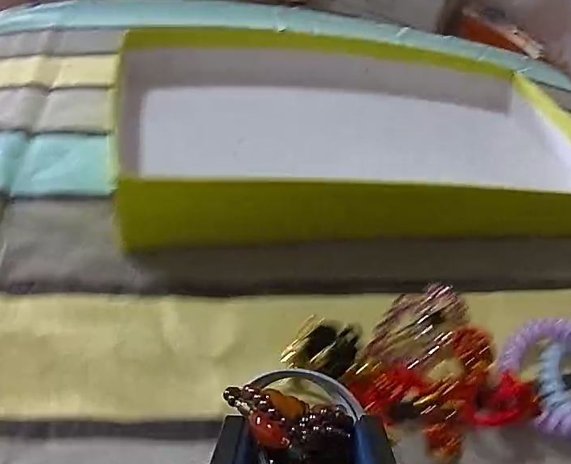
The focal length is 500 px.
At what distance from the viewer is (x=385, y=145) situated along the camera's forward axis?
0.27 m

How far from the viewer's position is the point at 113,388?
138 millimetres

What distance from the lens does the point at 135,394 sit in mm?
138

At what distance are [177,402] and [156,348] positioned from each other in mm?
20

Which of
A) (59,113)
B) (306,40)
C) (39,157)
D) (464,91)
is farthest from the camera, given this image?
(464,91)

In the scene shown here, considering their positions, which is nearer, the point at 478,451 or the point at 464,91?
the point at 478,451

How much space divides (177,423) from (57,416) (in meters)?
0.04

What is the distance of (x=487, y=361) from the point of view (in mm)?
161

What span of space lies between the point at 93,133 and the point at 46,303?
4.25 inches

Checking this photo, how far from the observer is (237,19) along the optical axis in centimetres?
37.2

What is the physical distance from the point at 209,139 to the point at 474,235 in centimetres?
13.6

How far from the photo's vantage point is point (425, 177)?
25.2 cm

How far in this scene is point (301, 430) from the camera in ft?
0.36

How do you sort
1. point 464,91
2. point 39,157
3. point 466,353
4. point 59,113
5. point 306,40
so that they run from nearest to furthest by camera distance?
point 466,353
point 39,157
point 59,113
point 306,40
point 464,91

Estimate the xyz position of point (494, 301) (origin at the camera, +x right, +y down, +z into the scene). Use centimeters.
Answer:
(9.0, 2.8, 19.8)

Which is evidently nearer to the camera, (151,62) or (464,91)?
(151,62)

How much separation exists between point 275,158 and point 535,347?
146 mm

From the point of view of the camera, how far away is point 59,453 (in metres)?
0.12

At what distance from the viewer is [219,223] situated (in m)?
0.18

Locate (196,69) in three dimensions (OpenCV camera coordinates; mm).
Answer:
(-53, -99, 284)

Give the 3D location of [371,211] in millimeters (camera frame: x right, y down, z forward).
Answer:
(34, -9, 194)

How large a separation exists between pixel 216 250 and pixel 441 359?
93mm

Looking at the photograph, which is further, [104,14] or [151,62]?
[104,14]
